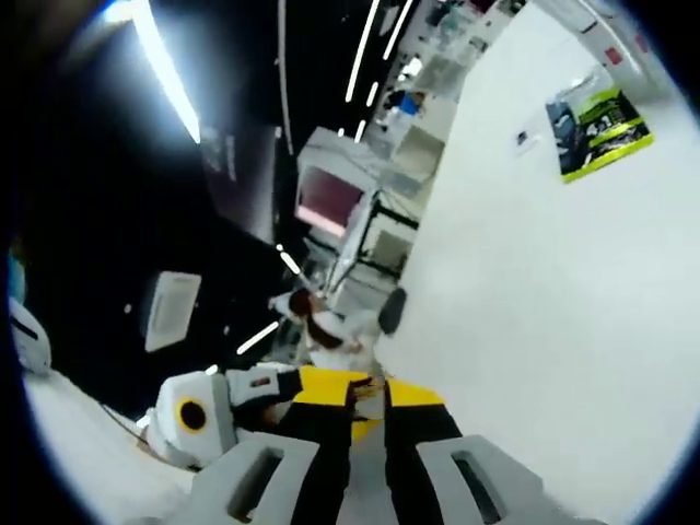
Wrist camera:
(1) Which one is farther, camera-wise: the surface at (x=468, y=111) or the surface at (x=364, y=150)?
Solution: the surface at (x=364, y=150)
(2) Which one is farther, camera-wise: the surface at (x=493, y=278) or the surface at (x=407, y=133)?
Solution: the surface at (x=407, y=133)
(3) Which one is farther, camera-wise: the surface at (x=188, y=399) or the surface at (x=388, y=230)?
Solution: the surface at (x=388, y=230)
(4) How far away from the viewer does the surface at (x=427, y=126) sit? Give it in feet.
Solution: 8 ft
